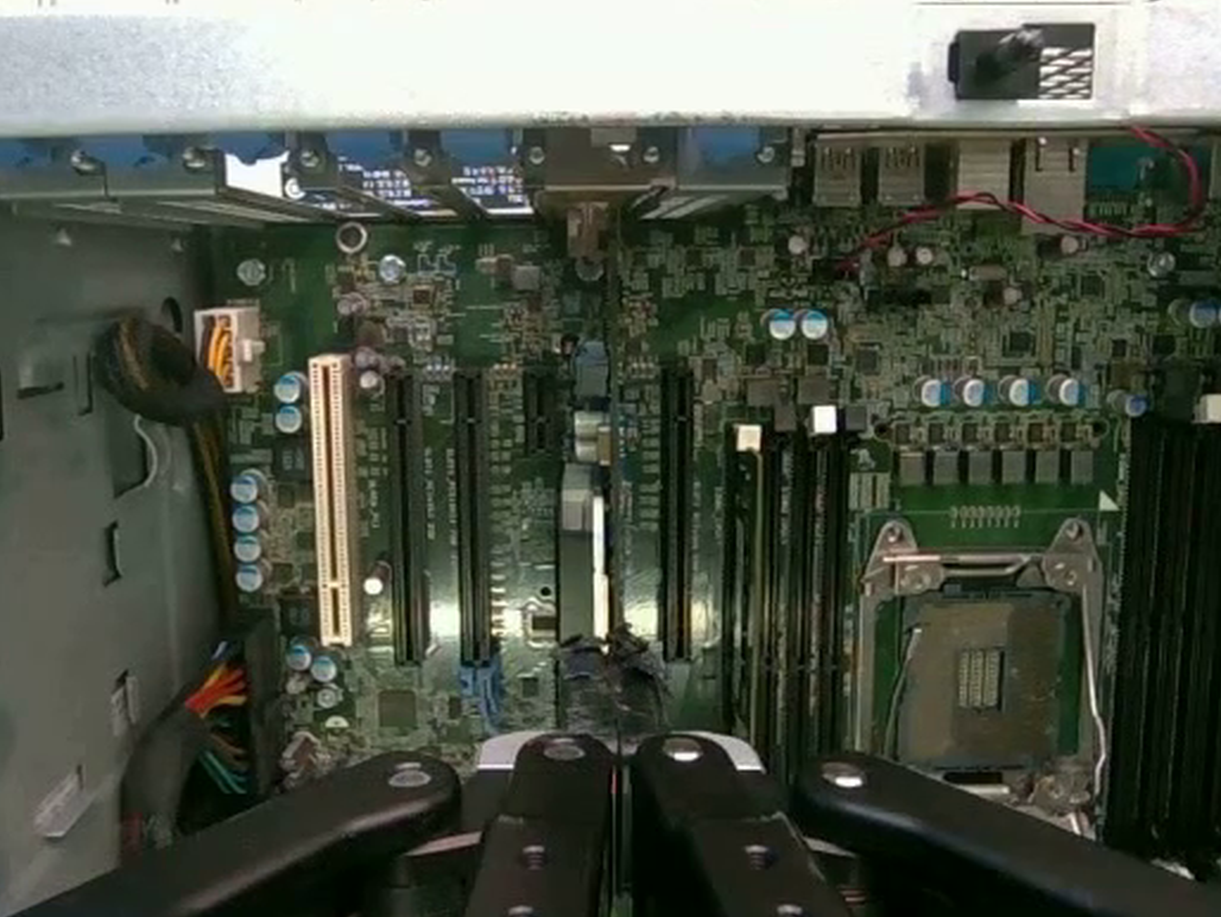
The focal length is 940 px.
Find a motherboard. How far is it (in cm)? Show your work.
Position in the image: (685, 388)
Opposite edges: (234, 474), (1134, 484)
Apparent size = √((1134 - 234)² + (484 - 474)²) = 900 px
True size ≈ 27.3 cm
Distance = focal length × true size / apparent size = 940 × 27.3 / 900 = 28.5 cm
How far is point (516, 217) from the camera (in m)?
0.27
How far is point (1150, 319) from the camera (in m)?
0.28
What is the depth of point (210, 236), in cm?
27.4
